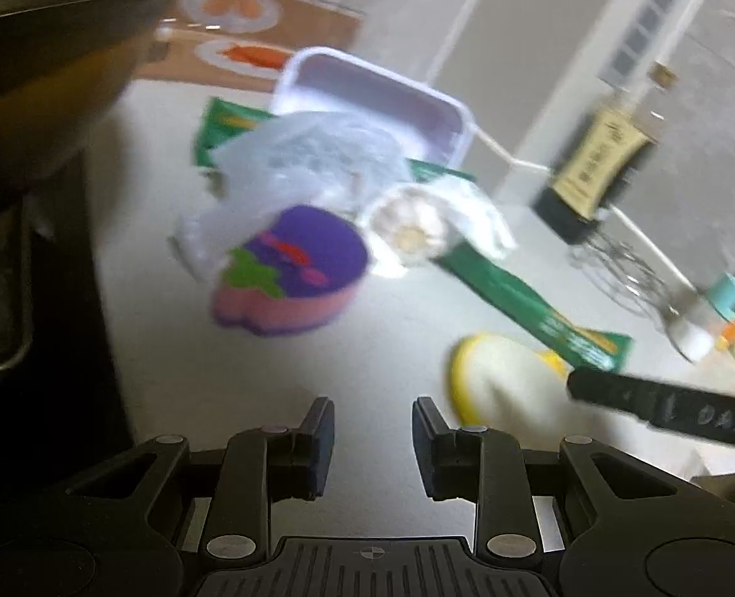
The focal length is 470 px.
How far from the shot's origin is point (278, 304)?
249 millimetres

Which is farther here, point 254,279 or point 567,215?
point 567,215

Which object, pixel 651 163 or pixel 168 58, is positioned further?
pixel 651 163

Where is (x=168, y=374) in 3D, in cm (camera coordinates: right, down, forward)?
(-9.8, 3.7, 21.9)

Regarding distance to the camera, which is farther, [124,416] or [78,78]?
[124,416]

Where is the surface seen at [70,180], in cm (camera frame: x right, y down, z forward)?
(-20.4, -8.1, 27.6)

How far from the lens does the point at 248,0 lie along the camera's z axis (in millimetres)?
434

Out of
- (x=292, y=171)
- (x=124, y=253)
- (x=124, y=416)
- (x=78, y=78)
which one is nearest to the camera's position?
(x=78, y=78)

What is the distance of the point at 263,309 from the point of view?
24.8 cm

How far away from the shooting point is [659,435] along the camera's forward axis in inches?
14.38

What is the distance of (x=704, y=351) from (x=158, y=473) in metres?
0.638

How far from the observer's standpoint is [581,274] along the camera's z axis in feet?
1.747

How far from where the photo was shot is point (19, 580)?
0.045 metres

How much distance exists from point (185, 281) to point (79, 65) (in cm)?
17.3

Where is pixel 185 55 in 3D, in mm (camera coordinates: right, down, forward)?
(-193, -257, 435)

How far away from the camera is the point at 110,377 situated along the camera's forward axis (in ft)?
0.643

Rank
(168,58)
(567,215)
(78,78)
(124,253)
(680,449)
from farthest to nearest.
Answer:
(567,215), (168,58), (680,449), (124,253), (78,78)

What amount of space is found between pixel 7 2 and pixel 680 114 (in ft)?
2.479

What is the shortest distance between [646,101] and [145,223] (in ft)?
1.862

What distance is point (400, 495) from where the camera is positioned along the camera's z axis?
22.5cm

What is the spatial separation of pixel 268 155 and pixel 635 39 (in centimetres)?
50.7

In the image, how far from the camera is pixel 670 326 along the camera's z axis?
538 millimetres

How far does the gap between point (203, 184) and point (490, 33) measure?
443 mm
